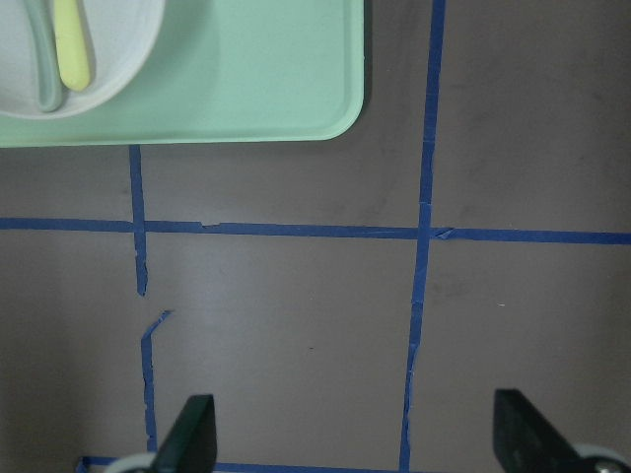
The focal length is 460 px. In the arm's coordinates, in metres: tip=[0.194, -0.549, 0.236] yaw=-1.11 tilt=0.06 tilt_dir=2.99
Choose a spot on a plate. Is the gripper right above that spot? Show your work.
Plate: pixel (123, 27)
Going straight down, the gripper lands at: (342, 263)
Offset right in the picture ≈ -0.167 m
Offset up in the picture ≈ 0.195 m
Picture right, in the arm's axes = (cos(yaw), sin(yaw)) = (cos(-1.11), sin(-1.11)) = (0.445, -0.896)
Picture up, in the arm's axes = (-sin(yaw), cos(yaw)) = (0.896, 0.445)
Move = offset right × picture right + offset up × picture up = -0.167 × (0.445, -0.896) + 0.195 × (0.896, 0.445) = (0.100, 0.236) m
Goal = tip + move = (0.194, -0.549) + (0.100, 0.236) = (0.294, -0.313) m
Length of the move = √(0.100² + 0.236²) = 0.256 m
Lined up (within 0.02 m)? 0.256 ≥ 0.02, so no
